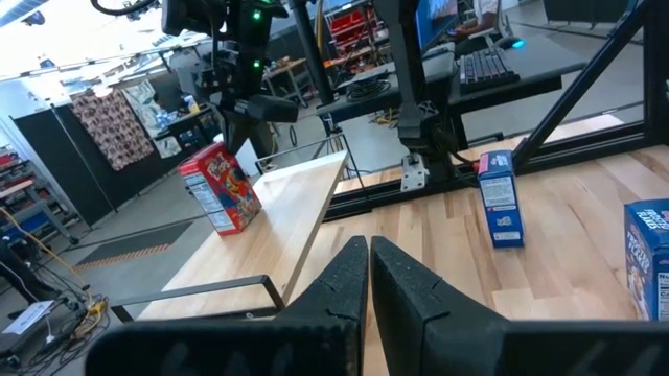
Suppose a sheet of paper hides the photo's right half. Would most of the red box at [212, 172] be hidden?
no
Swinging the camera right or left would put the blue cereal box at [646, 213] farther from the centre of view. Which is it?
left
